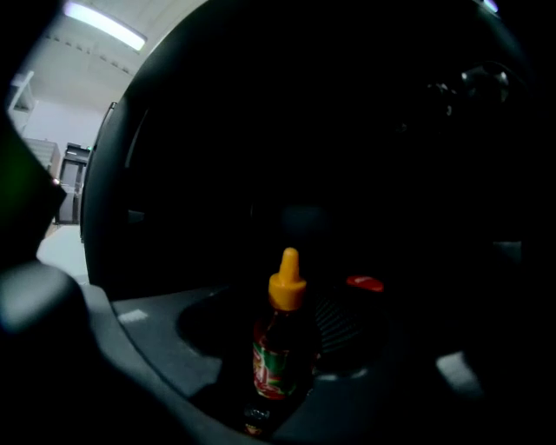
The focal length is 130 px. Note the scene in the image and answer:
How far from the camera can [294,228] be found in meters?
0.312

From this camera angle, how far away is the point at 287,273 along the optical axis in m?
0.100

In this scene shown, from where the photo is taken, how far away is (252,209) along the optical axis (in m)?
0.335

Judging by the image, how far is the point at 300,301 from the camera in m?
0.096

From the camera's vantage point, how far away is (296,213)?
12.24 inches
